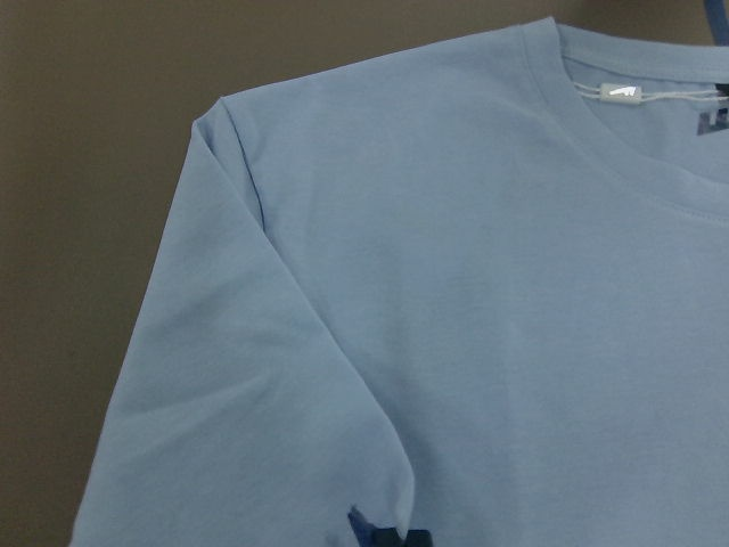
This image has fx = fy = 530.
Input: What's the distance from my viewpoint to the spot at (646, 243)? Reply in plain English.
Output: 22.0 cm.
Input: Find the distance between the spot at (342, 214) and the camera. Reply in plain English.
Output: It's roughly 22.7 cm from the lens.
Input: Which is the closer of the two, the spot at (652, 514) or the spot at (693, 19)? Reply in plain English.
Output: The spot at (652, 514), I think.
